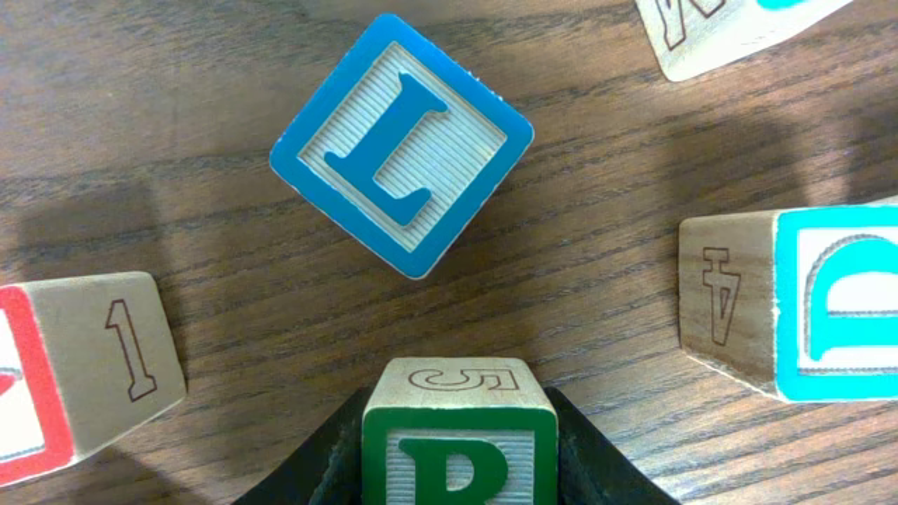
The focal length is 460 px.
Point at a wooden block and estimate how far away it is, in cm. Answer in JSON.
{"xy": [91, 378], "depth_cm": 7.5}
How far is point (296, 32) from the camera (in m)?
0.098
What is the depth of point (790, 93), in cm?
9.9
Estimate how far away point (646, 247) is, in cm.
9.9
